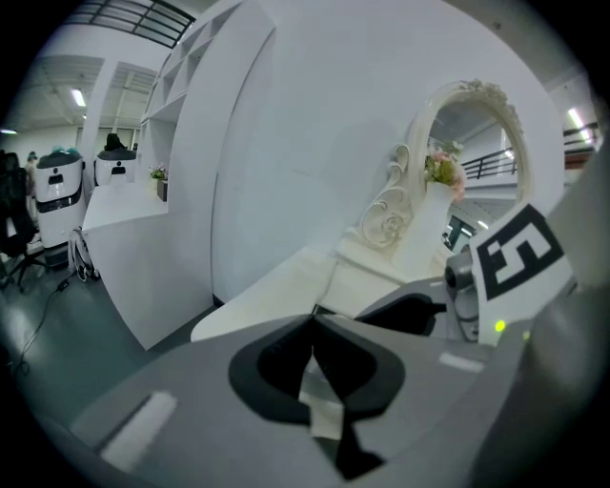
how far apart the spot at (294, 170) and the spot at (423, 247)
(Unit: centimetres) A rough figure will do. approx. 47 cm
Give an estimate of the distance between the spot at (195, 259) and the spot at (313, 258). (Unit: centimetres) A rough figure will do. approx. 68 cm
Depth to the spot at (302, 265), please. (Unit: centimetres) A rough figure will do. approx. 41 cm
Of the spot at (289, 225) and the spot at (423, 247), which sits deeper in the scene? the spot at (289, 225)
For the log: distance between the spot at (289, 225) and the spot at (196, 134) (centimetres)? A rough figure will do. approx. 57 cm
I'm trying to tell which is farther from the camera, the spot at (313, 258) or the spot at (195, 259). the spot at (195, 259)
